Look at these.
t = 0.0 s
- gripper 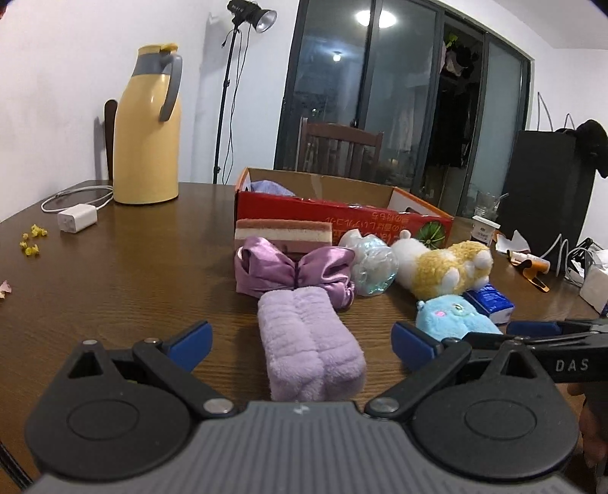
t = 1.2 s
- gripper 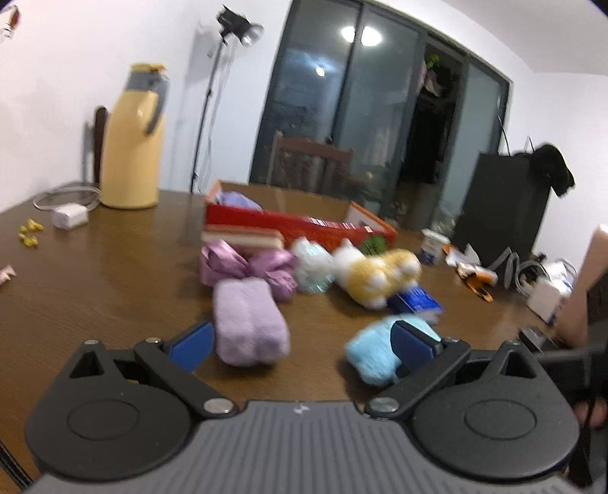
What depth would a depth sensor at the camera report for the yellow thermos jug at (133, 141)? 456 mm.
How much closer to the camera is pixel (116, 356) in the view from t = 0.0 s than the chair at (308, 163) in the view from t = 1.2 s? 1334 mm.
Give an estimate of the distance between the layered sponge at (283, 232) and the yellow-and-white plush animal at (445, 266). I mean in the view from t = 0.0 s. 165 mm.
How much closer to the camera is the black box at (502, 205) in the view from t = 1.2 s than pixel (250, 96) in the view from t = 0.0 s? 1108 mm.
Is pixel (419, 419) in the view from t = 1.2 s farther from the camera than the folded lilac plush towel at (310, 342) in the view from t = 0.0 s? No.
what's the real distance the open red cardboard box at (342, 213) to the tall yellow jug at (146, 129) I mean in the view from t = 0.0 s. 368 mm.
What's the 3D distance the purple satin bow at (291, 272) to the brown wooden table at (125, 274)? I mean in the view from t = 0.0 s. 179 mm.
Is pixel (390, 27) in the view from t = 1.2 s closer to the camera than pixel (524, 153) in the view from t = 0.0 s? No.
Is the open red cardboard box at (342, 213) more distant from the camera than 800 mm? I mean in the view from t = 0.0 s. No.
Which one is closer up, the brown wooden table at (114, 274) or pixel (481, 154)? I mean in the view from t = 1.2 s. The brown wooden table at (114, 274).
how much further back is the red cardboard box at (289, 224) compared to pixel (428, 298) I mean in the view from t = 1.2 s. 61 mm.
